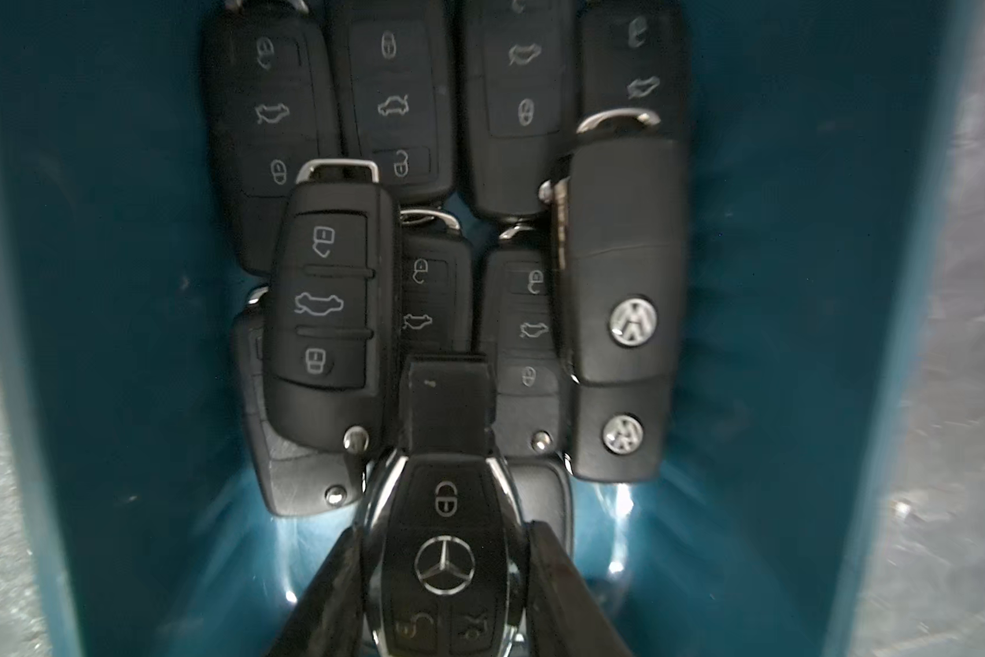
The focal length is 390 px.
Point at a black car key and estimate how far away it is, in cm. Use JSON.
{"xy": [267, 68], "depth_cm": 10.2}
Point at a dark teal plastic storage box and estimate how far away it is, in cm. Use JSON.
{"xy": [722, 555], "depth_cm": 11.5}
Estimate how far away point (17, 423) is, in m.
0.066
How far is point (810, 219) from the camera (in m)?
0.088
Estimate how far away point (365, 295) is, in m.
0.095
